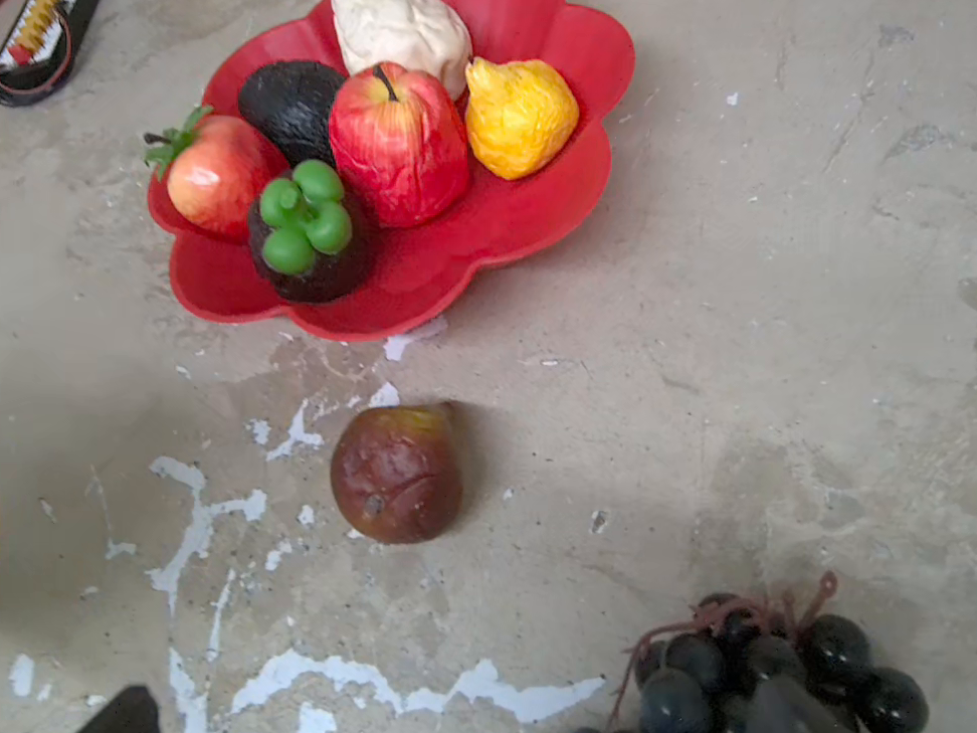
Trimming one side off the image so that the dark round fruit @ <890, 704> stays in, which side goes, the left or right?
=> left
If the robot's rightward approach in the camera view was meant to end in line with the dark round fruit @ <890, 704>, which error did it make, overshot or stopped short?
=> stopped short
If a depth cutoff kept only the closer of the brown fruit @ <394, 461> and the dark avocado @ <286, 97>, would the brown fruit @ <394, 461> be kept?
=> yes
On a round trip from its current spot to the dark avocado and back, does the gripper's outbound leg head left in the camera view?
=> yes
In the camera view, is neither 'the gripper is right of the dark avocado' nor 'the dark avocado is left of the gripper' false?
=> yes
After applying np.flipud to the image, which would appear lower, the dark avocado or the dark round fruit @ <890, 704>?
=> the dark avocado
